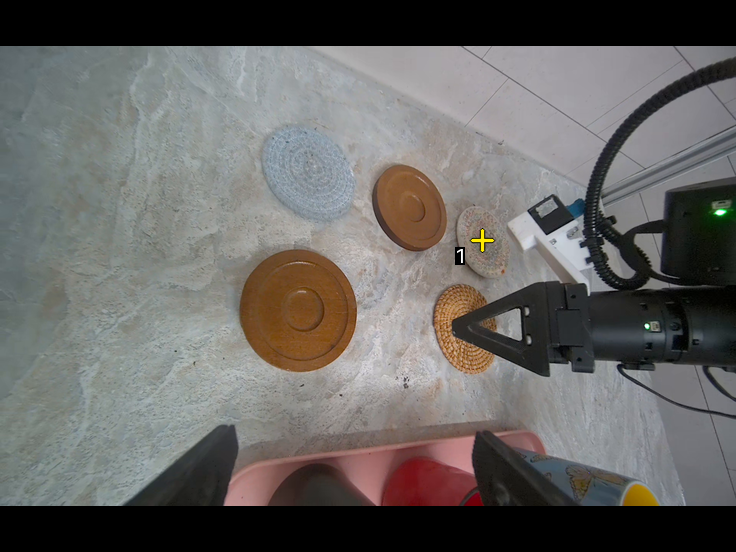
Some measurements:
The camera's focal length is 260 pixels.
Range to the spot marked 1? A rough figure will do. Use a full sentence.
The distance between the camera and the spot marked 1 comes out to 385 mm.
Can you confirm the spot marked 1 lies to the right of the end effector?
Yes
